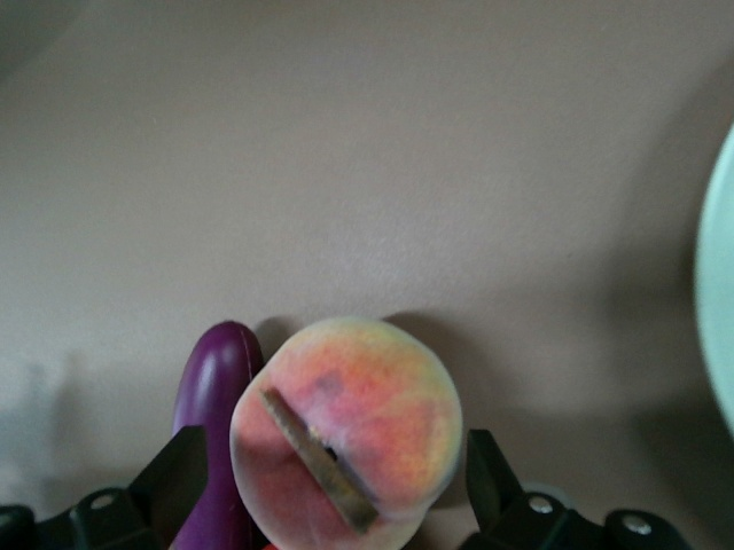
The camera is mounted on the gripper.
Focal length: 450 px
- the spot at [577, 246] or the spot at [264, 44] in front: The spot at [577, 246]
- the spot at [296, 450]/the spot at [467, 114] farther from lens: The spot at [467, 114]
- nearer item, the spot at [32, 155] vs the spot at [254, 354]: The spot at [254, 354]
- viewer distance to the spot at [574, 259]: 17 cm
